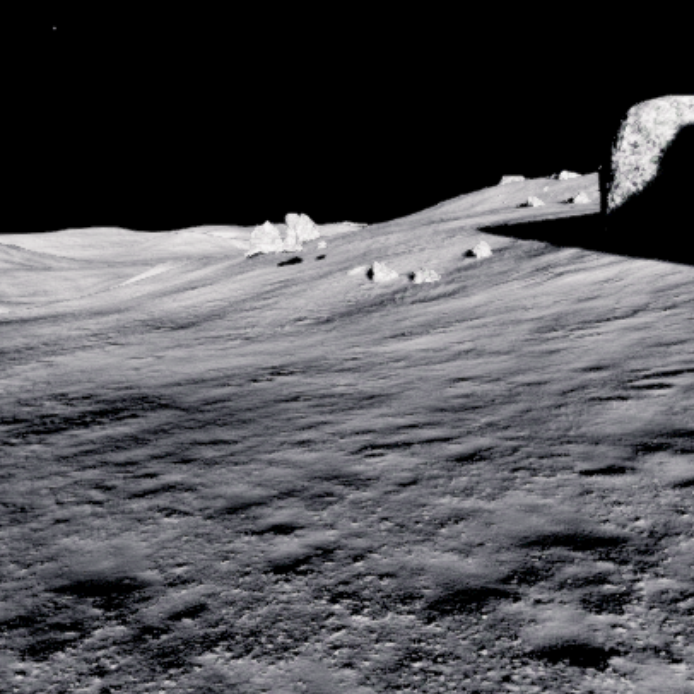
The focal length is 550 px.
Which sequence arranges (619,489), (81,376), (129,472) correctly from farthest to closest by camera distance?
(81,376) > (129,472) > (619,489)

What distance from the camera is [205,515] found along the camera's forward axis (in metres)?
8.57

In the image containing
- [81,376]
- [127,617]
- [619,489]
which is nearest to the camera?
[127,617]

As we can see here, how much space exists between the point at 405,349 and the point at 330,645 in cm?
1496

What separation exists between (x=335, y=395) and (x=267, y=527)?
7500 millimetres

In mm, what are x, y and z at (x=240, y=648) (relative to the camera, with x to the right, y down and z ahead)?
(-1081, 3018, 5401)

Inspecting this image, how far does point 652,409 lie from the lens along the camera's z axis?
1102 centimetres

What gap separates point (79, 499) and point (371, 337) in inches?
590

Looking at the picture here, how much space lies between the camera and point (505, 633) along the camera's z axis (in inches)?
211

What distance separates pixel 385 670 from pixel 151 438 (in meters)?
10.0

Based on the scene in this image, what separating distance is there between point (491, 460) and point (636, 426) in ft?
9.45

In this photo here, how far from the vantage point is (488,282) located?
2996 centimetres

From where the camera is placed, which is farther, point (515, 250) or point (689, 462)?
point (515, 250)

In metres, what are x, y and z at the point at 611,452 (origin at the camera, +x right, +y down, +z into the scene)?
(4.26, 1.72, 9.30)

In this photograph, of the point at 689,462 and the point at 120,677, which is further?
the point at 689,462

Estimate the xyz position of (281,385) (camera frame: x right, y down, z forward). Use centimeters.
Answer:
(-218, 126, 1759)

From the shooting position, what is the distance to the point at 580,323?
18.8m

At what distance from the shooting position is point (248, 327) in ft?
109

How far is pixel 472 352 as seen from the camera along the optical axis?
17.8 meters

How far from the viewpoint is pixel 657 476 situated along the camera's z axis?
27.2ft

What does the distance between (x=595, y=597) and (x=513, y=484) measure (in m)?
2.76

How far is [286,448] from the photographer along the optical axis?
1137 centimetres

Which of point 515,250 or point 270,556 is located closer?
point 270,556
